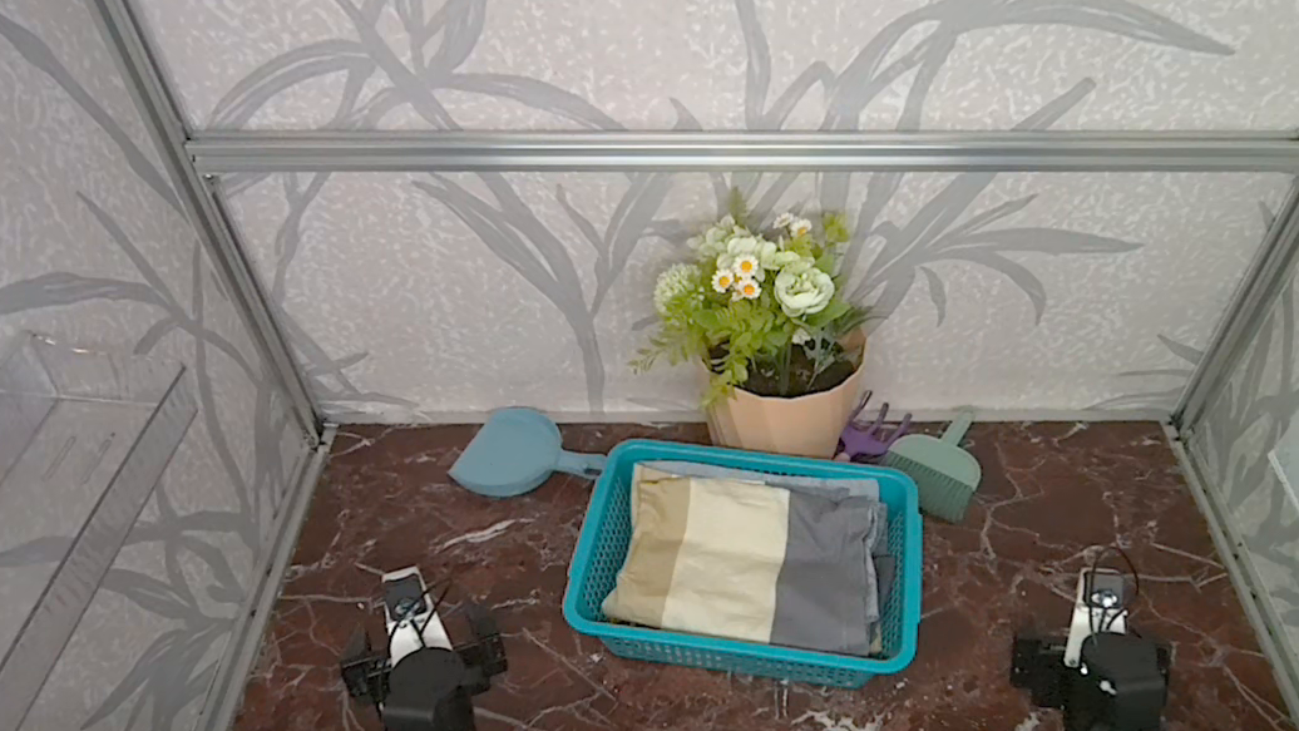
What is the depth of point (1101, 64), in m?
0.92
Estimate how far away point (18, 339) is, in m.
0.76
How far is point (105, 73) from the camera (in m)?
0.87
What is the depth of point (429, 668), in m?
0.72
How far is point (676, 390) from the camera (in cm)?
125.3
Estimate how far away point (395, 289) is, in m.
1.12
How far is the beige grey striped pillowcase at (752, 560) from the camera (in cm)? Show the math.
True span ~ 27.8 cm
Edges: (621, 549), (882, 570)
Span in the image = sqrt((882 - 621)**2 + (570 - 549)**2) = 262 px
Focal length ~ 920 px
Distance from the camera = focal length * true span / span in the image = 920 * 27.8 / 262 = 97.6 cm
